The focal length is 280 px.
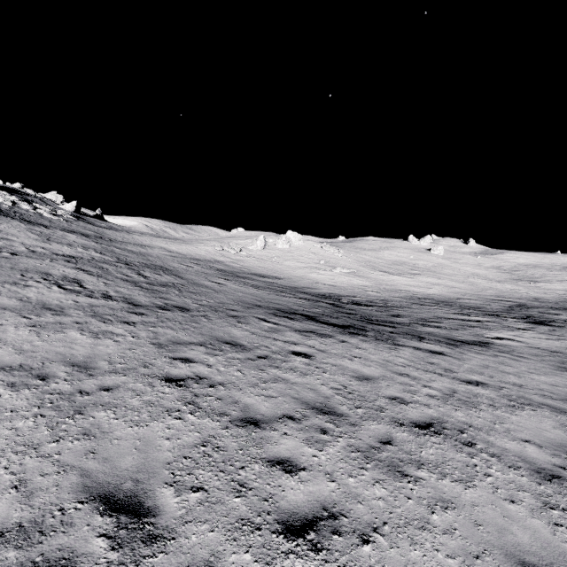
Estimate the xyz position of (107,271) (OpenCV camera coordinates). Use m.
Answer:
(-10.10, -0.69, 16.28)

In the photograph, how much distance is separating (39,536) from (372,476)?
453cm

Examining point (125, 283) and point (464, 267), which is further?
point (464, 267)

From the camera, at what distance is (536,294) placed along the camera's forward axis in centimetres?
4378

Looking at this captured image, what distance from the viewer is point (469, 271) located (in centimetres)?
6022

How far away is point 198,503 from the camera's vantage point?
381 cm

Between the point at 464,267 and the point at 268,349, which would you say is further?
the point at 464,267

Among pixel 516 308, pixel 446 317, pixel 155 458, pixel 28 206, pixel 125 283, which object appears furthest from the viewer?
pixel 28 206

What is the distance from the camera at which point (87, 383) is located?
19.6 feet

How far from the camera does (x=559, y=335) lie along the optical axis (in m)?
19.1

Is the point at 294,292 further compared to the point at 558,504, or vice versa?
the point at 294,292

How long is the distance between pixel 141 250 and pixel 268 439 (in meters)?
29.8

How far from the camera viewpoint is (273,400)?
6496mm

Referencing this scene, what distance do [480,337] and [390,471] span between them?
1517cm

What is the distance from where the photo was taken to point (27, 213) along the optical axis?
31.5 m

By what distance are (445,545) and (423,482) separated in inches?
41.5

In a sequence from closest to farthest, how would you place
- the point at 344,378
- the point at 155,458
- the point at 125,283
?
the point at 155,458 → the point at 344,378 → the point at 125,283

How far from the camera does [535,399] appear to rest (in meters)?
8.91

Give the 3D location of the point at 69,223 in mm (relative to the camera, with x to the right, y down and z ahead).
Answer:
(-25754, -7198, 34125)

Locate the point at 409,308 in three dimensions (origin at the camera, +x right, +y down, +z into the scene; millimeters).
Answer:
(10500, 2100, 23578)

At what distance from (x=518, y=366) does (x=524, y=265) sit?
78031mm

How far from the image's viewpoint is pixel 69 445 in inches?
172

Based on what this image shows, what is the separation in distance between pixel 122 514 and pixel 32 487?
4.17 ft
